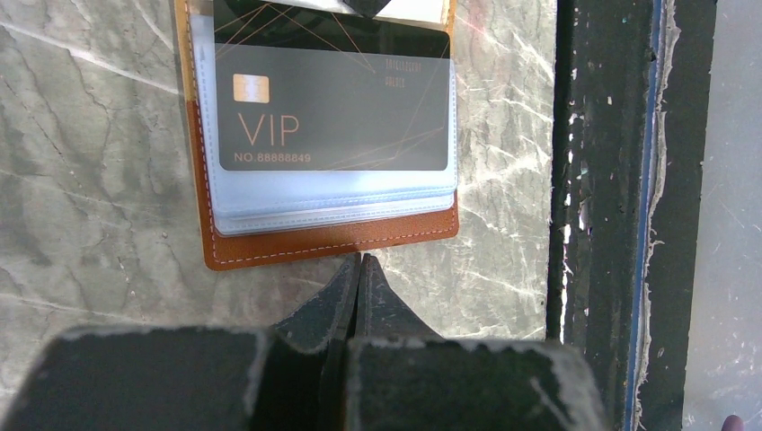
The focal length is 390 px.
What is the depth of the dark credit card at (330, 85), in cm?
14.4
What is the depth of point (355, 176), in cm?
14.1
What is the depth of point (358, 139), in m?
0.140
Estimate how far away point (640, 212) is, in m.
0.227
